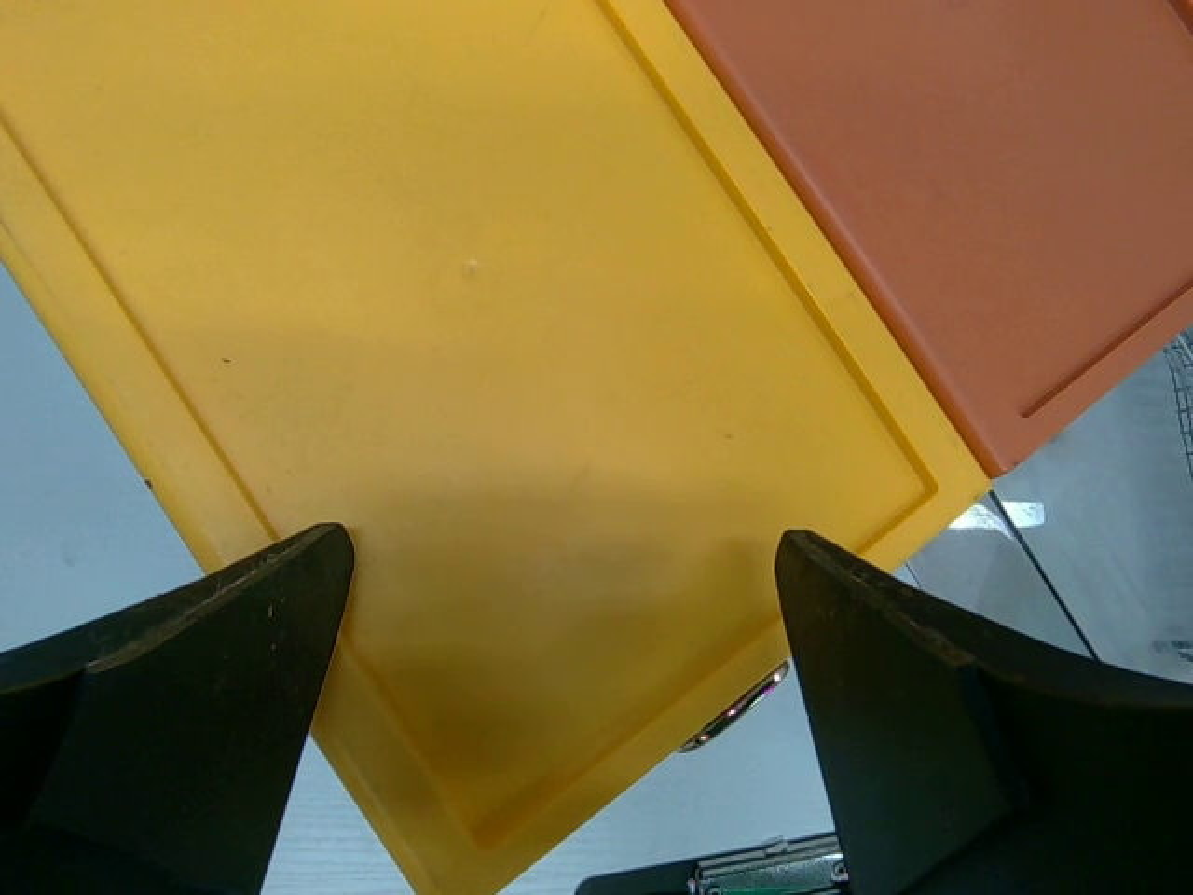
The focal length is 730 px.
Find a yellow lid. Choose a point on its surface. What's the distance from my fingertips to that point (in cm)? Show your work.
Where the fingertips would meet: pixel (562, 542), depth: about 14.9 cm
Yellow lid: pixel (453, 278), depth: about 16.6 cm
Forward = object depth - fingertip depth = 16.6 - 14.9 = 1.7 cm
Right of the fingertips: about -2.5 cm
Down from the fingertips: about -5.8 cm
Distance = sqrt(forward^2 + right^2 + down^2) = sqrt(1.7^2 + (-2.5)^2 + (-5.8)^2) = 6.5 cm
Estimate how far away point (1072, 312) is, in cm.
19.4
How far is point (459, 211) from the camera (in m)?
0.169
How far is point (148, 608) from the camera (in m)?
0.097
